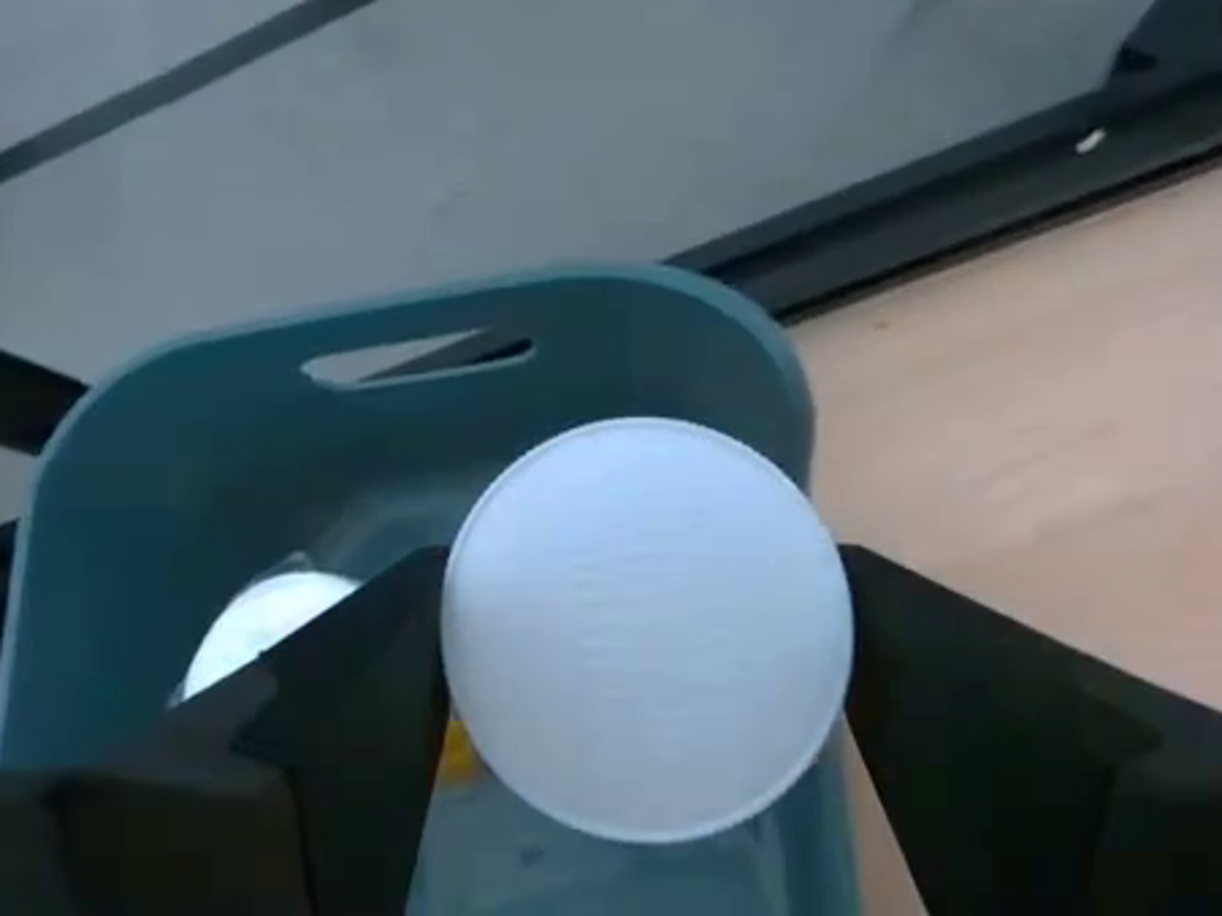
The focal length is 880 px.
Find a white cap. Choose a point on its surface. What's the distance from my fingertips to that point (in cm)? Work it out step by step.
Where the fingertips would meet: pixel (647, 590), depth ≈ 11.0 cm
White cap: pixel (646, 581), depth ≈ 9.2 cm
Forward = object depth - fingertip depth = 9.2 - 11.0 = -1.8 cm
Right of the fingertips ≈ -0.2 cm
Down from the fingertips ≈ -0.4 cm
Straight-line distance = sqrt(forward^2 + right^2 + down^2) = sqrt((-1.8)^2 + (-0.2)^2 + (-0.4)^2) = 1.9 cm
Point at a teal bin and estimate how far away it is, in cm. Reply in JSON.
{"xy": [228, 464], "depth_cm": 18.6}
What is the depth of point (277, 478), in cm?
19.9
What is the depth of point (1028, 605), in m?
0.18
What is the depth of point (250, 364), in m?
0.17
